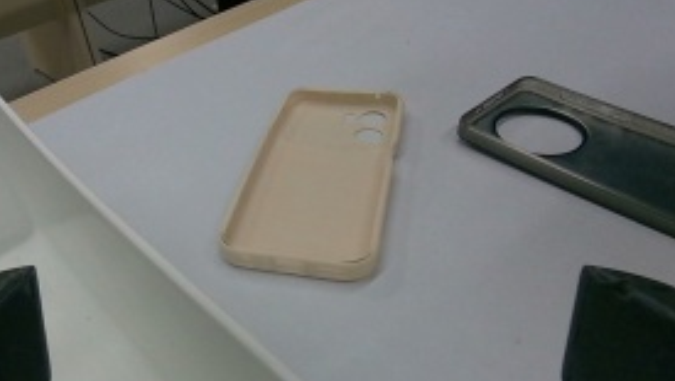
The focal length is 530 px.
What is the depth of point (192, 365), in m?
0.169
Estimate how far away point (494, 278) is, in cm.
25.1
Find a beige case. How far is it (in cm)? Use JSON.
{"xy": [308, 210], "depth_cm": 29.8}
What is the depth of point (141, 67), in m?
0.506
